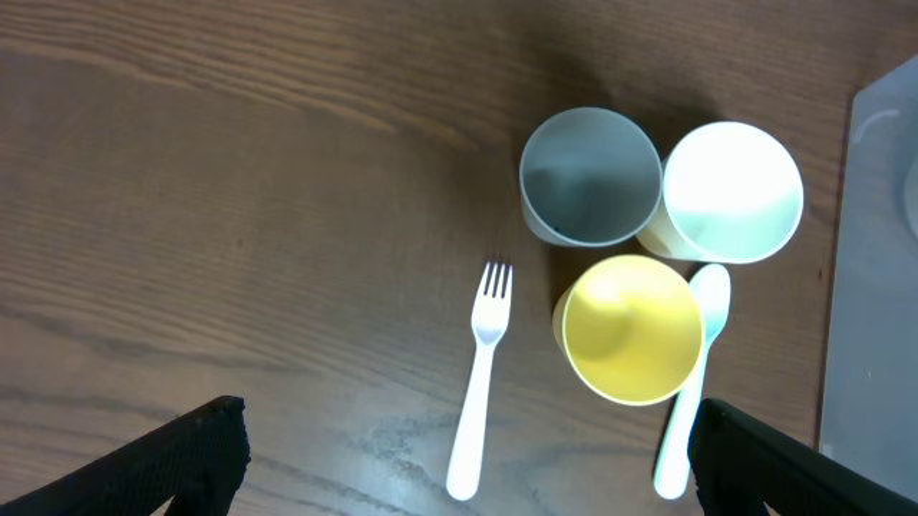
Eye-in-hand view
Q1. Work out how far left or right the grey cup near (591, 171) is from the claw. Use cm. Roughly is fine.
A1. 9 cm to the right.

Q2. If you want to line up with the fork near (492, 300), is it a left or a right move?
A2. Right.

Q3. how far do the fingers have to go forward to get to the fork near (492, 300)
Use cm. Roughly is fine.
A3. 21 cm.

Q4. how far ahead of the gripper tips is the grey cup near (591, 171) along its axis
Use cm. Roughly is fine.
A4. 24 cm.

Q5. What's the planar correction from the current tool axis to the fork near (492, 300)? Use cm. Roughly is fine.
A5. 2 cm to the right / 10 cm down.

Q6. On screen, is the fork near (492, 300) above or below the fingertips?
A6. Above.

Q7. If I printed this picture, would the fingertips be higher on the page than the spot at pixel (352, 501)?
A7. Yes.

